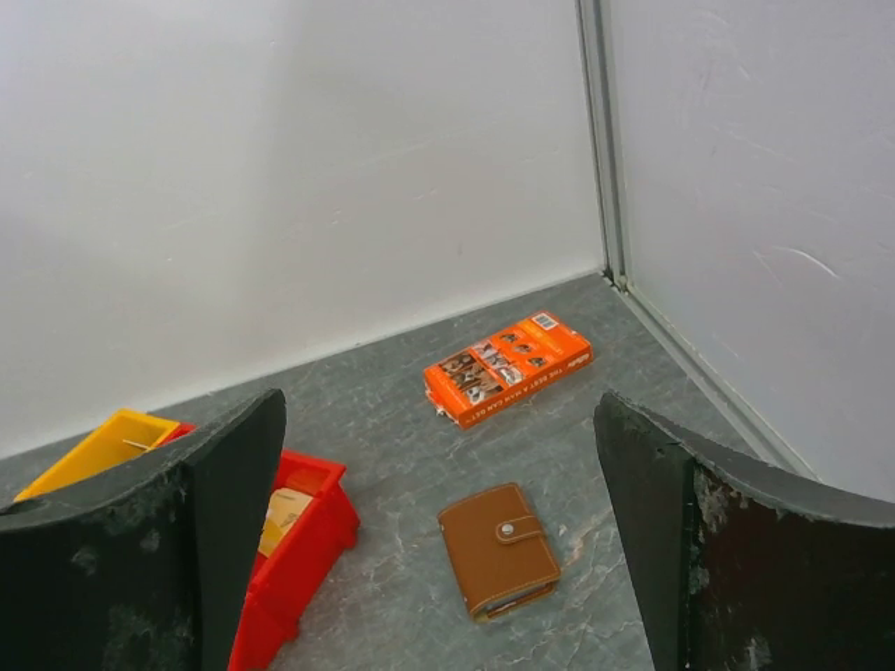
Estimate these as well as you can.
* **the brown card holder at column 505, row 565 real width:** 8 cm
